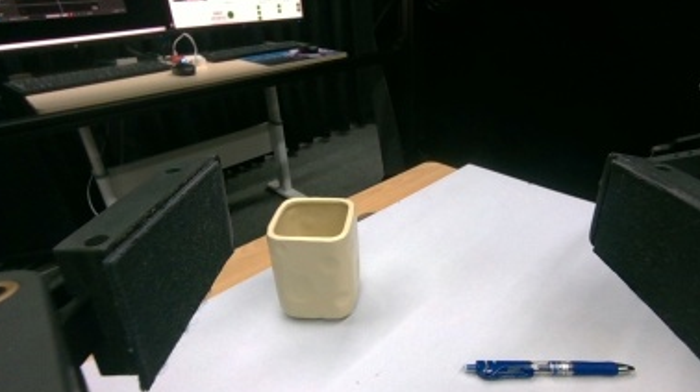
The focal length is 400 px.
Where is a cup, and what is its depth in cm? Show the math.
Location: (321, 276)
Edges: (312, 198), (312, 317)
Size in the image = 317 - 198 = 119 px
Physical size: about 12.5 cm
Depth = focal length * physical size / size in the image = 400 * 12.5 / 119 = 42.0 cm
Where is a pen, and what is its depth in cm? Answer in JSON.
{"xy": [491, 368], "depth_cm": 35.8}
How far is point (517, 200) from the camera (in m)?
0.650
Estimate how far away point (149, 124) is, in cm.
187.2
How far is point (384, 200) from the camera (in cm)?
70.1
